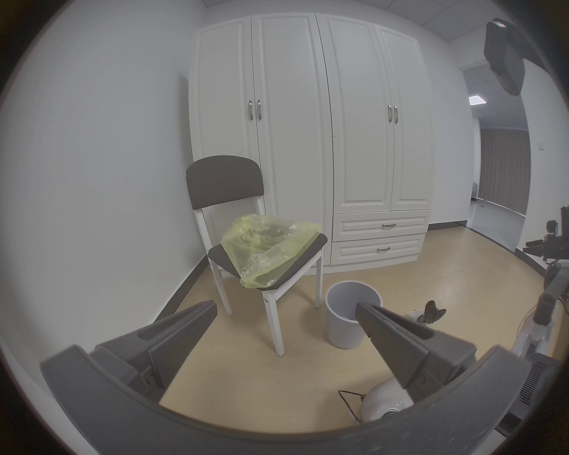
[INFO] closer to viewer the surface at (352,114) vs the surface at (243,288): the surface at (352,114)
[INFO] the surface at (245,132) distance from lens: 72.5 centimeters
[INFO] range the surface at (352,114) to the surface at (321,316): 109.7 centimeters
[INFO] viewer distance to the surface at (321,316): 72.2 centimeters
[INFO] depth excess of the surface at (335,90) over the surface at (235,362): 12.2 centimeters
[INFO] estimated depth of the surface at (149,223): 67.0 centimeters
[INFO] distance between the surface at (235,362) and the surface at (149,223): 81.5 centimeters
